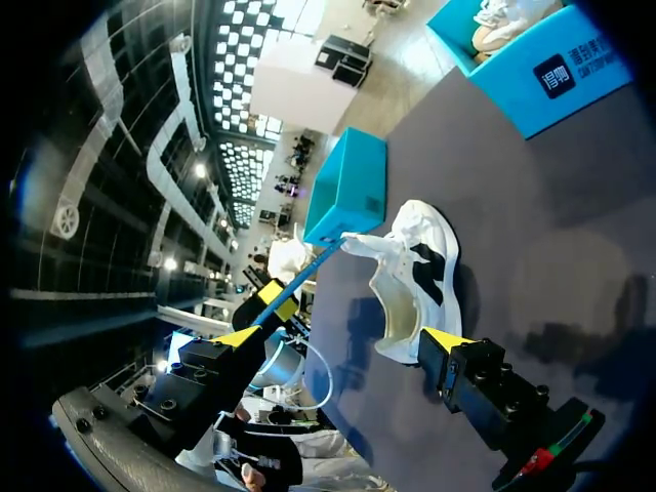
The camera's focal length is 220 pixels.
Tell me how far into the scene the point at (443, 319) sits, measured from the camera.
Relative to the camera, the point at (443, 319) sits at a depth of 26.8 centimeters.

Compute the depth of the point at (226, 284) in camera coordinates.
The distance between the lens and the point at (226, 284) is 709.7 centimeters.

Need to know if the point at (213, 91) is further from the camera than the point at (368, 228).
Yes.

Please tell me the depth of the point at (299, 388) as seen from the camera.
In this image, the depth of the point at (299, 388) is roughly 356.7 centimeters.

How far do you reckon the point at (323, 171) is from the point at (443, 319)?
Going straight from the point at (323, 171) to the point at (443, 319) covers 73.5 centimeters.

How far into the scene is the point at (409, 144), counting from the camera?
The estimated depth of the point at (409, 144) from the camera is 51.0 centimeters.

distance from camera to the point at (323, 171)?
The distance between the camera and the point at (323, 171) comes out to 83.1 centimeters.

